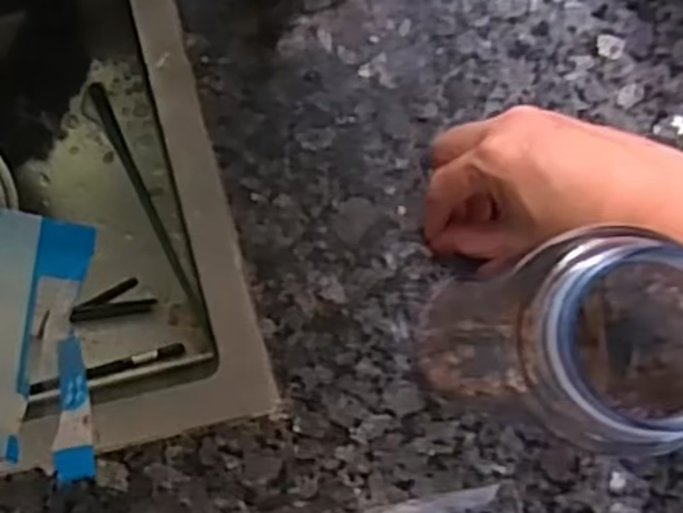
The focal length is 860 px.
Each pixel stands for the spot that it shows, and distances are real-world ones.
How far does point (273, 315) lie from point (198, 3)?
191 millimetres

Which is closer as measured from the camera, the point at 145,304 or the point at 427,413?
the point at 427,413

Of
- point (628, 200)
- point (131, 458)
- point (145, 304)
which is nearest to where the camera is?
point (628, 200)

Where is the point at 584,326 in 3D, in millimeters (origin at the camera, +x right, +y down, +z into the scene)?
(123, 37, 498)

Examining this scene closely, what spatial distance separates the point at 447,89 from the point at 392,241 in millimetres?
92

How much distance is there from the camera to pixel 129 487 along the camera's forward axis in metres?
0.476

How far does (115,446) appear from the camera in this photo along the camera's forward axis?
0.475 m

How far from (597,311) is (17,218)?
327 millimetres

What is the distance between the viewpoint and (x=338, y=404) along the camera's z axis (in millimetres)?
493

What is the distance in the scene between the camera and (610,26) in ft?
1.729

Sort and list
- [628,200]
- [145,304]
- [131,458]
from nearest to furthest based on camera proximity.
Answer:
[628,200], [131,458], [145,304]

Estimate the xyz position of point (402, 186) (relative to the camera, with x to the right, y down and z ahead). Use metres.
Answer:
(0.031, -0.040, 0.507)

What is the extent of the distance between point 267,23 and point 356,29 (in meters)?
0.052

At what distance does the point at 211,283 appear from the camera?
19.52 inches

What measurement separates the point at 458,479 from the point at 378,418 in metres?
0.053

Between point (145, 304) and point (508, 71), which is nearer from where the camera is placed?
point (508, 71)

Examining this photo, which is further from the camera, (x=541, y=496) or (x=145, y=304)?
(x=145, y=304)

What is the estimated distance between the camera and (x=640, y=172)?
1.395 feet

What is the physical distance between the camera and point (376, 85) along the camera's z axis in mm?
511

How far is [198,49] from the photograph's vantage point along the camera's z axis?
0.504 meters

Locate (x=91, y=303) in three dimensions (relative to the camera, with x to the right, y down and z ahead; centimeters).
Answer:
(-20.5, 3.8, 67.8)

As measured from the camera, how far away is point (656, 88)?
525 millimetres

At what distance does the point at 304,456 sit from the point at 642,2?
316 millimetres
